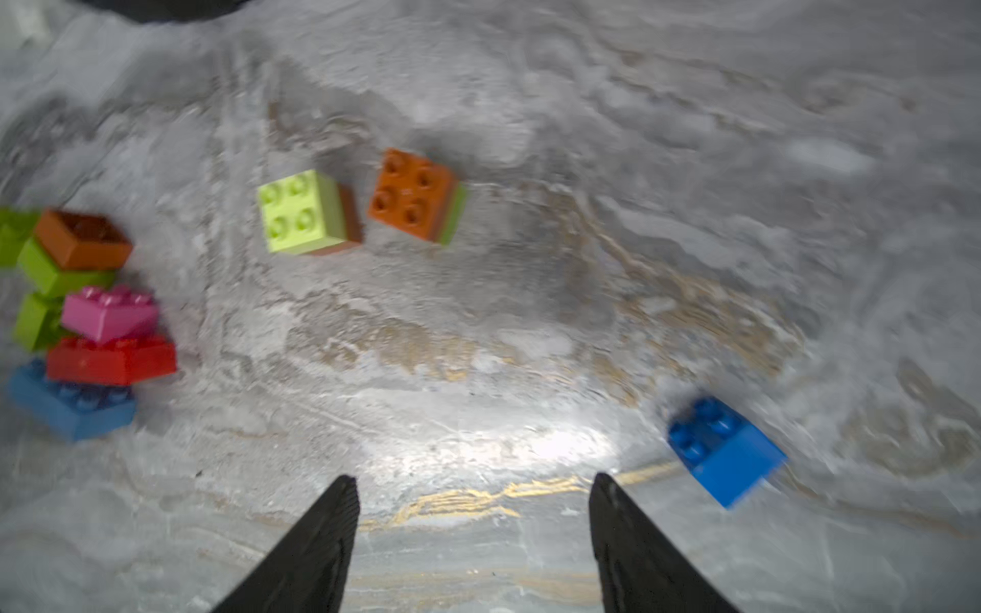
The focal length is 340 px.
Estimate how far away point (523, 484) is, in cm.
19.1
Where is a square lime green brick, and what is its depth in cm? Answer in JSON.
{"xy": [301, 207], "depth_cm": 16.8}
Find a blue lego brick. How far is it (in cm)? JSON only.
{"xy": [730, 456], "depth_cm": 14.1}
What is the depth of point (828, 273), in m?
0.159
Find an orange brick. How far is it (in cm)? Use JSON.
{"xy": [83, 241], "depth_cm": 21.3}
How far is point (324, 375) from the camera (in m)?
0.213
